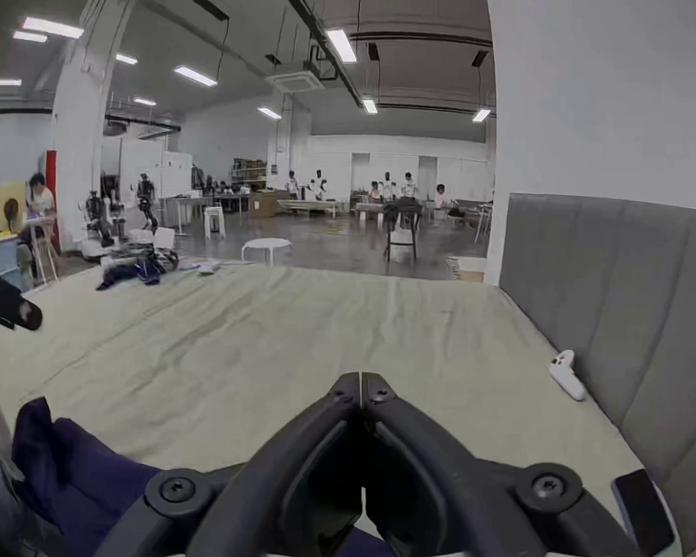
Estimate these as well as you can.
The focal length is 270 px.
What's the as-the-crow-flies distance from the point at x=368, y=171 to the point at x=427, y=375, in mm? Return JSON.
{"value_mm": 7891}
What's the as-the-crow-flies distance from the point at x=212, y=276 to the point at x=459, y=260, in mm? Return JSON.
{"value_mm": 3165}
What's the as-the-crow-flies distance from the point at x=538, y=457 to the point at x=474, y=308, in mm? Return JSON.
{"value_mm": 572}
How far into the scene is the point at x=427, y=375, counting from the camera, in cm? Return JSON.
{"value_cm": 49.9}
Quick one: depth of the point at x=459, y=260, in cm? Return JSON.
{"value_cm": 341.0}
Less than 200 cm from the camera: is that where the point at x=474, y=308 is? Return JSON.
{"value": true}
